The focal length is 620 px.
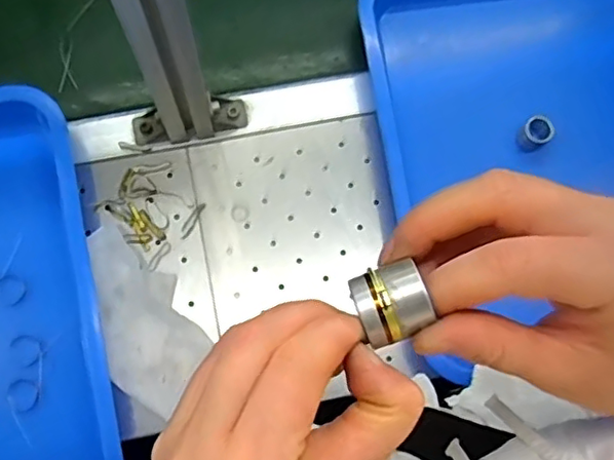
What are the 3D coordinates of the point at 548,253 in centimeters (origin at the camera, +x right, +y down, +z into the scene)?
(7.2, 0.7, 19.0)

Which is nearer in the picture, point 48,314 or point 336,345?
point 336,345

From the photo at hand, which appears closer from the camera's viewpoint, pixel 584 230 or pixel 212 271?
pixel 584 230

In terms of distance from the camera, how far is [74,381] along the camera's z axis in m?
0.50

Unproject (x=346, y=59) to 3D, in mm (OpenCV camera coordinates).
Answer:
(36, -161, 599)

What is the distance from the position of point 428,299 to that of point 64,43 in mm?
501

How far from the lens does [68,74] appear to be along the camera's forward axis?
0.57 metres

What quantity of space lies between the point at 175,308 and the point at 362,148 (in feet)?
0.73

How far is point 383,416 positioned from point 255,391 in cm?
4.4

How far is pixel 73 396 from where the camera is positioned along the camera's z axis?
49.8 centimetres

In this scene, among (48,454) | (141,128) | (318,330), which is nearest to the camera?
(318,330)

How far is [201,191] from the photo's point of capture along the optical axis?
55.1cm

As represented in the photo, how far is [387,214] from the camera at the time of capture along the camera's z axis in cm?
55.2

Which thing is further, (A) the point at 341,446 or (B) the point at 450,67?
(B) the point at 450,67

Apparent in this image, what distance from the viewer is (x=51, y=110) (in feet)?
1.73

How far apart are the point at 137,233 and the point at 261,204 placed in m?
0.11

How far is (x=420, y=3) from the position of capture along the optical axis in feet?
1.92

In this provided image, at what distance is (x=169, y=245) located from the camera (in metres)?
0.54

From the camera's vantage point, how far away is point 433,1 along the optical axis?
0.59 meters

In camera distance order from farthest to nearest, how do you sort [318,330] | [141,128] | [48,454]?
1. [141,128]
2. [48,454]
3. [318,330]

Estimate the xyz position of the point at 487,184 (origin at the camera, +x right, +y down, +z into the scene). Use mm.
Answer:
(56, -14, 199)

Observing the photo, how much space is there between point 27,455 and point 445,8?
0.54m

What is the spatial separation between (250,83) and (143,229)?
0.556 ft
